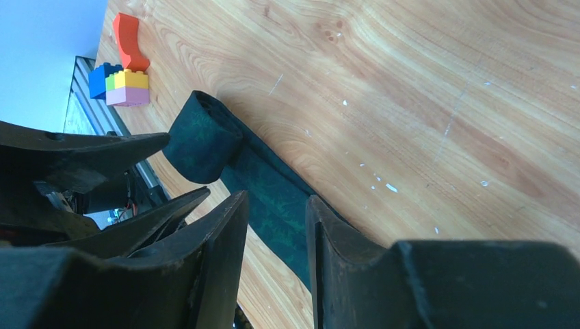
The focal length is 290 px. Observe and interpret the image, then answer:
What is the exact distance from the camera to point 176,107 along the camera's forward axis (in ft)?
1.19

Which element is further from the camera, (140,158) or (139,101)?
(139,101)

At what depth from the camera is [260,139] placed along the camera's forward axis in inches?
10.87

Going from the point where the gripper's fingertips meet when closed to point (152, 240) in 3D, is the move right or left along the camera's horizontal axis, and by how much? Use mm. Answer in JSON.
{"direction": "left", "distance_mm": 82}

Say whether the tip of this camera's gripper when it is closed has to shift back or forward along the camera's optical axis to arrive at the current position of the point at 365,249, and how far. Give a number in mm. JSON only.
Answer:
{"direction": "back", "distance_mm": 73}

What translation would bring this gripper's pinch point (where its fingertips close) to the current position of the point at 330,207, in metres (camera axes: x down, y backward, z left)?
(0.017, -0.084, -0.040)

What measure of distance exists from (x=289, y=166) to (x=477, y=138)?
0.14m

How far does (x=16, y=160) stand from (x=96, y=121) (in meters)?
0.43

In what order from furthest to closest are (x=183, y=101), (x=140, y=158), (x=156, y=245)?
1. (x=183, y=101)
2. (x=140, y=158)
3. (x=156, y=245)

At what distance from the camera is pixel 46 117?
2.002 feet

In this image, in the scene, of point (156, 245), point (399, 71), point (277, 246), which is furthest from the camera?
point (277, 246)

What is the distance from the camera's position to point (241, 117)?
29.0 centimetres

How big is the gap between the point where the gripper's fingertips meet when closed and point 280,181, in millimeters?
107

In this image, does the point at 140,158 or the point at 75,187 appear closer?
the point at 75,187

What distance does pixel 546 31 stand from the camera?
147 millimetres

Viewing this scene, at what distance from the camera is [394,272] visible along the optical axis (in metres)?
0.04

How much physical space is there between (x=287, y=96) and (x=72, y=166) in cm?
16.4

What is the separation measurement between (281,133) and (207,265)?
0.626ft

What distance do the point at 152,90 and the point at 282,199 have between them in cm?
26.4

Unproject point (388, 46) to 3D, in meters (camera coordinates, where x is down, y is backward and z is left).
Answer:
(-0.078, -0.197, -0.068)

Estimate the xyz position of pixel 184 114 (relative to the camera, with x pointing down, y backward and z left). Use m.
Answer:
(-0.045, -0.269, 0.094)

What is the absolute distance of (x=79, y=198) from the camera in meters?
0.38

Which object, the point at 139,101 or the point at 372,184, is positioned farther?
the point at 139,101

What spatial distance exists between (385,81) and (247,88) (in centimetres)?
13.5

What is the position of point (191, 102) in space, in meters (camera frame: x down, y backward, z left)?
(-0.056, -0.272, 0.089)

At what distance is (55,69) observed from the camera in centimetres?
55.7

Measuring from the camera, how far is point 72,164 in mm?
183
